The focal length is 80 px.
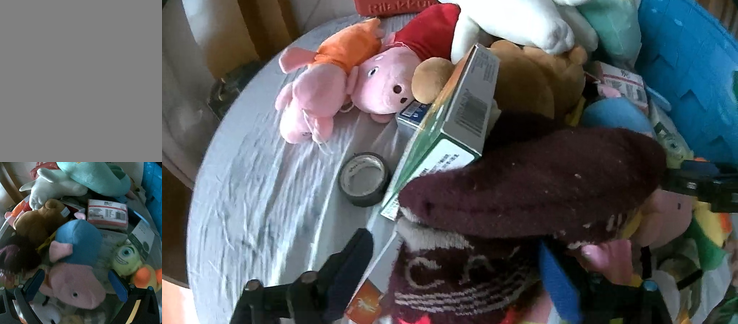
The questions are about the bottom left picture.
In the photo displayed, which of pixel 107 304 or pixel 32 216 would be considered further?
pixel 32 216

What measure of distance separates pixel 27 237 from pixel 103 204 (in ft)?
0.734

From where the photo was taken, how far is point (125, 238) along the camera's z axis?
0.633ft

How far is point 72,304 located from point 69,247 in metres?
0.101

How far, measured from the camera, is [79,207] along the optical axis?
192 mm

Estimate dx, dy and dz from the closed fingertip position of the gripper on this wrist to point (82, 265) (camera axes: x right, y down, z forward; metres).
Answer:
(0.009, -0.005, -0.002)

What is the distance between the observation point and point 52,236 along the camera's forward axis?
19.5 centimetres

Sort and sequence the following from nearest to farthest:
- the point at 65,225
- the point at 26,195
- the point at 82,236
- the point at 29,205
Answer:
the point at 82,236
the point at 65,225
the point at 29,205
the point at 26,195

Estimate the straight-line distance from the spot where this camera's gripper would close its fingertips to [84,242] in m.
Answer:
0.046

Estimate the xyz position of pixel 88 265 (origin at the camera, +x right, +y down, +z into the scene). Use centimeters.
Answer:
(1.4, 3.9, 13.3)

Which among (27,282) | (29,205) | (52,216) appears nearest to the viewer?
(27,282)

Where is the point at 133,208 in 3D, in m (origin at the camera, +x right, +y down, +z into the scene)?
(0.246, -0.163, 0.266)

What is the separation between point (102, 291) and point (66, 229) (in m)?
0.130

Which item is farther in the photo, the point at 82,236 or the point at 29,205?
the point at 29,205

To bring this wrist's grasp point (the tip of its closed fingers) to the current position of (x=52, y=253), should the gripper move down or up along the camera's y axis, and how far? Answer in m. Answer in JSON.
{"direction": "up", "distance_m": 0.024}

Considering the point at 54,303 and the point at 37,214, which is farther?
the point at 37,214

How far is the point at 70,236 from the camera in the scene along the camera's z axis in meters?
0.133

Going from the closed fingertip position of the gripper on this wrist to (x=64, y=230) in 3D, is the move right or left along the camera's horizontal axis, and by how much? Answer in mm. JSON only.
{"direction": "left", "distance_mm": 27}

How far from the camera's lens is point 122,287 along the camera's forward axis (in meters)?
0.066

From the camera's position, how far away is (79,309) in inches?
5.21

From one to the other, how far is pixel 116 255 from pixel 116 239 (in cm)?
7.1

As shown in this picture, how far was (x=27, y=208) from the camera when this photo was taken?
235mm

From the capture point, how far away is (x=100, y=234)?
6.21 inches

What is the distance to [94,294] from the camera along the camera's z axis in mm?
97

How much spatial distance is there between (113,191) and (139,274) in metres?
0.197

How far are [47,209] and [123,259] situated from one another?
200 millimetres

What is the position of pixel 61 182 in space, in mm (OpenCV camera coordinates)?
(-48, -162, 151)
